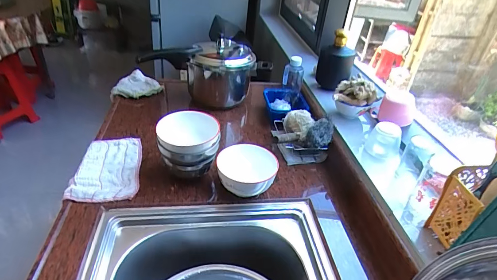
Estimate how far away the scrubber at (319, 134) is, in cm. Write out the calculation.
Opposite edges: (321, 118), (321, 148)
Physical size ≈ 7.4 cm
Apparent size = 148 - 118 = 30 px
Focal length ≈ 310 px
Distance = focal length * physical size / apparent size = 310 * 7.4 / 30 = 76.5 cm
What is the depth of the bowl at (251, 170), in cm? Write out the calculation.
Opposite edges: (216, 168), (278, 168)
Physical size ≈ 13.6 cm
Apparent size = 278 - 216 = 62 px
Distance = focal length * physical size / apparent size = 310 * 13.6 / 62 = 68.0 cm
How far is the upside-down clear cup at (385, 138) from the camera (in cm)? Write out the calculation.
Opposite edges: (364, 142), (401, 142)
Physical size ≈ 8.2 cm
Apparent size = 401 - 364 = 37 px
Distance = focal length * physical size / apparent size = 310 * 8.2 / 37 = 68.7 cm
